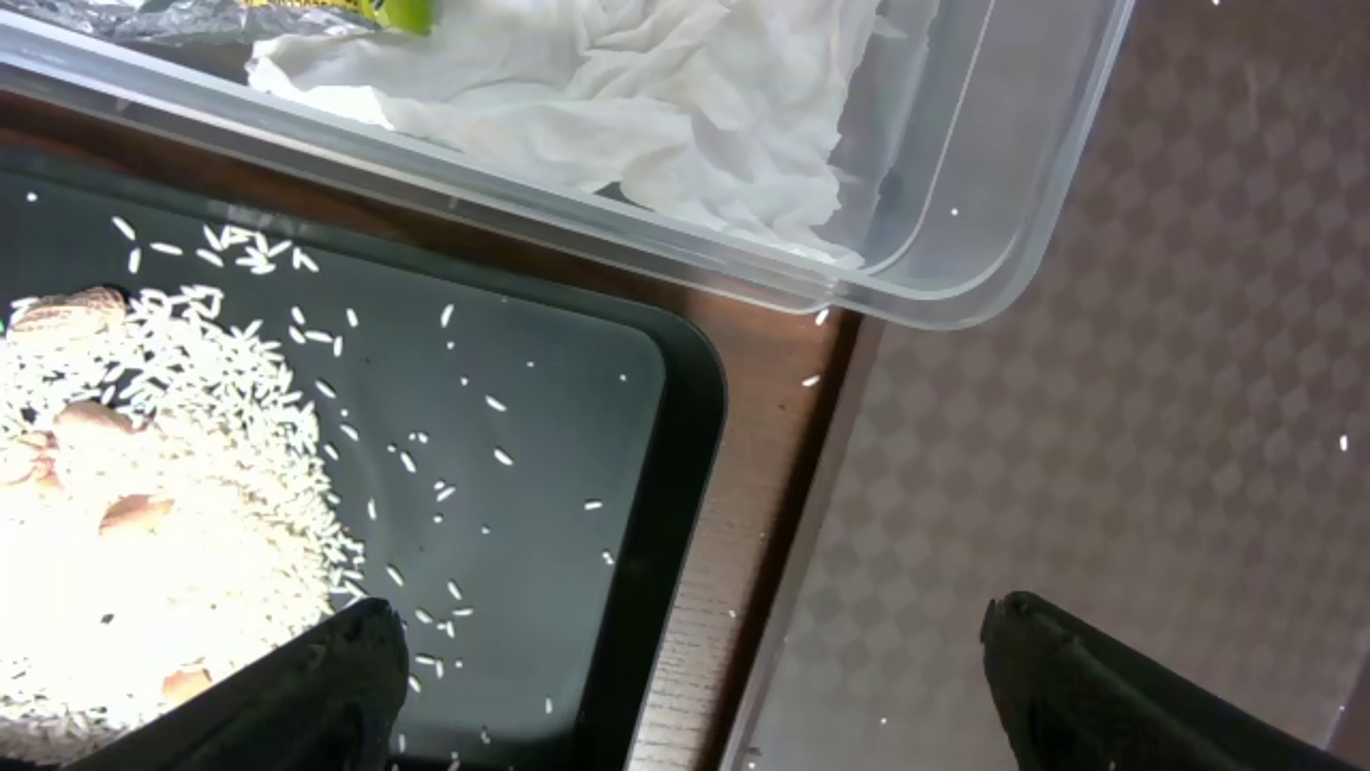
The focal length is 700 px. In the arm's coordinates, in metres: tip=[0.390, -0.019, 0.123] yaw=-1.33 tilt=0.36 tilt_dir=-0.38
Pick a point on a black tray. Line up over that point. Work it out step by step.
Black tray: pixel (602, 371)
Spot straight below the gripper: (599, 426)
Error right in the image ≈ 0.000 m
Error up in the image ≈ 0.017 m
Image right, in the arm's axes = (cos(yaw), sin(yaw)) = (cos(-1.33), sin(-1.33)) = (0.238, -0.971)
Image up, in the arm's axes = (-sin(yaw), cos(yaw)) = (0.971, 0.238)
Move = error right · image right + error up · image up = 0.000 · (0.238, -0.971) + 0.017 · (0.971, 0.238) = (0.017, 0.004) m
Target = tip + move = (0.390, -0.019) + (0.017, 0.004) = (0.407, -0.015) m
Distance to move = √(0.017² + 0.004²) = 0.017 m
Already lined up (within 0.02 m)? 0.017 < 0.02, so yes
